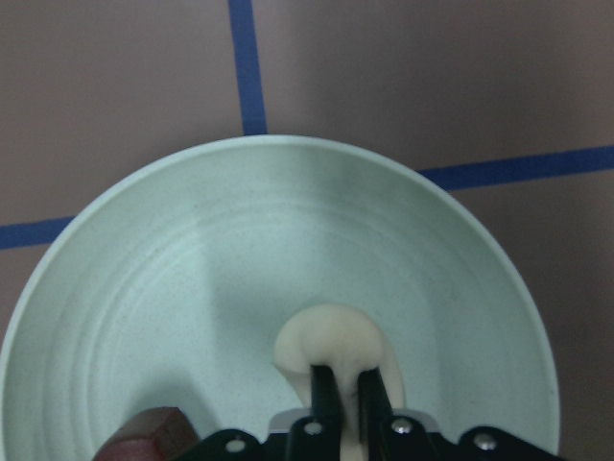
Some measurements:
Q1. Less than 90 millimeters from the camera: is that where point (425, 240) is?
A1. no

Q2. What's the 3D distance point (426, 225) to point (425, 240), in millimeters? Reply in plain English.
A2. The vector from point (426, 225) to point (425, 240) has a length of 7 millimeters.

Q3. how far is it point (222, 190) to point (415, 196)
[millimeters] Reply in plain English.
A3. Straight-line distance, point (222, 190) to point (415, 196): 72 millimeters.

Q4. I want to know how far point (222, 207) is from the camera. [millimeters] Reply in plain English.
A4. Point (222, 207) has a depth from the camera of 172 millimeters.

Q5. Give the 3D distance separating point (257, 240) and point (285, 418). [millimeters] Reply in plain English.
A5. The direct distance between point (257, 240) and point (285, 418) works out to 73 millimeters.

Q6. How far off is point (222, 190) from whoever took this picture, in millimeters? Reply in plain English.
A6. Looking through the camera, point (222, 190) is about 169 millimeters away.

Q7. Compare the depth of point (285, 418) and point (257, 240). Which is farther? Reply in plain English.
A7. Out of point (285, 418) and point (257, 240), the one further from the camera is point (257, 240).

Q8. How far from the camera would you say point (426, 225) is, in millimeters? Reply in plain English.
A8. In camera coordinates, point (426, 225) has a depth of 164 millimeters.

